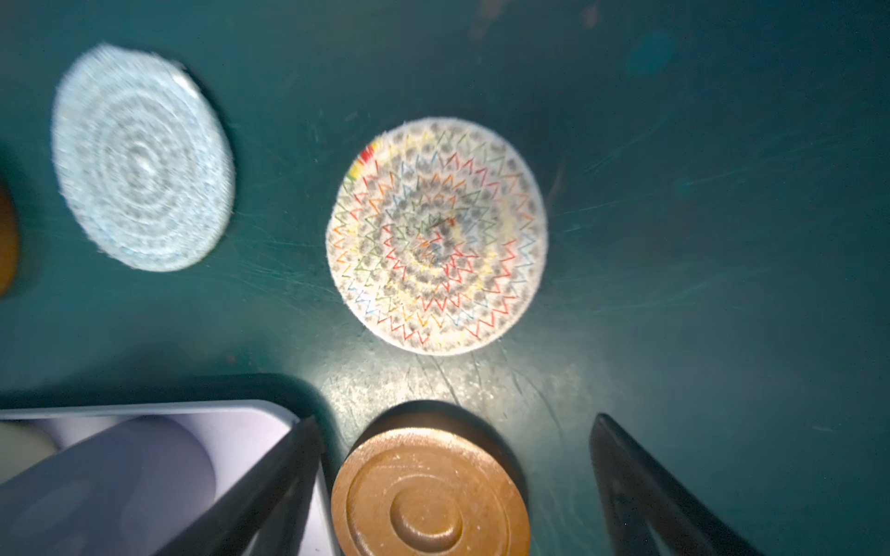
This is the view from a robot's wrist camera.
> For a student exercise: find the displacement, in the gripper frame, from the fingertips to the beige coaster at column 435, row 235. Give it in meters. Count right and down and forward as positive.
(-0.003, -0.028, 0.079)
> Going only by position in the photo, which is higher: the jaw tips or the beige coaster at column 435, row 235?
the beige coaster at column 435, row 235
